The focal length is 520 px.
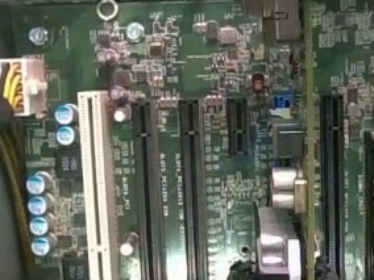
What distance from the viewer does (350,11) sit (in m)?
0.217

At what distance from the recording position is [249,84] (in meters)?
0.226

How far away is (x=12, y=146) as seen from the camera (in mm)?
231

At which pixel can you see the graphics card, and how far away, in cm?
(280, 254), 13.4 cm

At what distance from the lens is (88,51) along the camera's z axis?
0.231 m

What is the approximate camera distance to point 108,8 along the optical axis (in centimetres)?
22.8

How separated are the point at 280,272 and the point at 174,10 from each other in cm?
13.5

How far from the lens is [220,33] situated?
222 millimetres

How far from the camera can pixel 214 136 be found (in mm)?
230

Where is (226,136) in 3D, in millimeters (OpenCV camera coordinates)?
(18, -2, 229)

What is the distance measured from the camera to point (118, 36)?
22.9cm

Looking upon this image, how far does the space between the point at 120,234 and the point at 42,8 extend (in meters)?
0.104

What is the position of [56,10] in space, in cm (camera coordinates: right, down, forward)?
(-5.6, -5.6, 23.0)

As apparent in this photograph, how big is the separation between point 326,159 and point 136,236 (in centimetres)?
9.1

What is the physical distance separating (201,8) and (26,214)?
0.120 m
